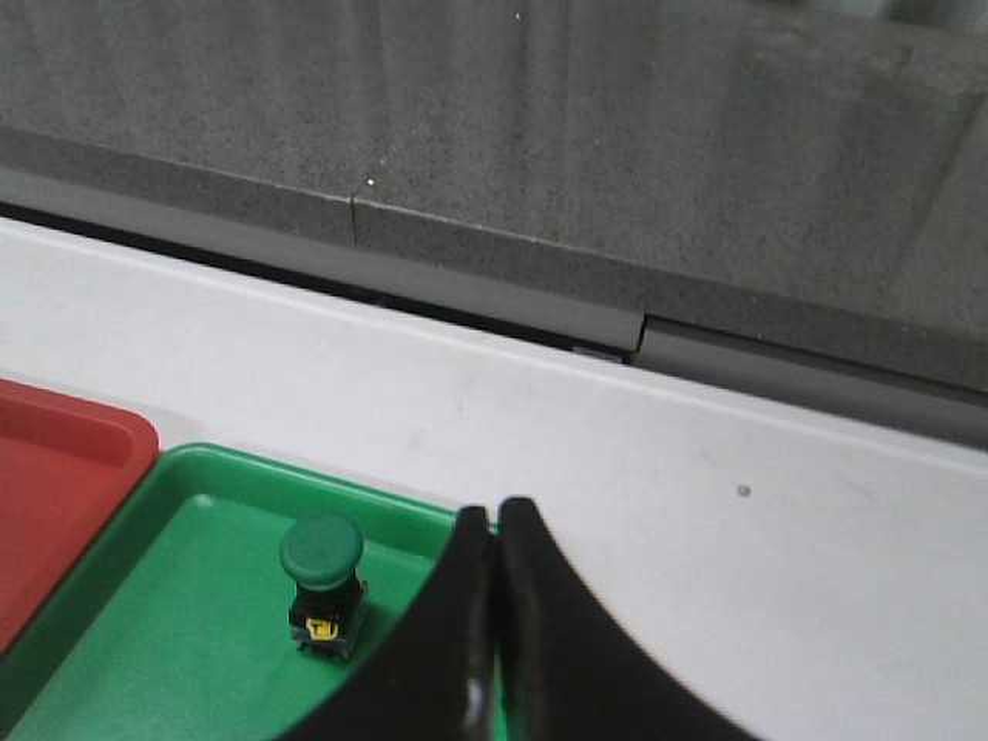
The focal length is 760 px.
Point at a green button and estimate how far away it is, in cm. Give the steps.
Location: (320, 547)
Edge pixels: (303, 585), (337, 516)
Apparent span = sqrt((337 - 303)^2 + (585 - 516)^2) = 77 px
True span ≈ 3.6 cm
Distance from the camera = focal length * true span / apparent span = 760 * 3.6 / 77 = 35.5 cm
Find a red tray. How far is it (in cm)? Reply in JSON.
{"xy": [73, 454], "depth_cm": 48.0}
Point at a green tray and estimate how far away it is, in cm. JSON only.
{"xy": [159, 641], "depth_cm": 39.8}
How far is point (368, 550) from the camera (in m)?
0.447
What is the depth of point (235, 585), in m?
0.425
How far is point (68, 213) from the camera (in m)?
0.660
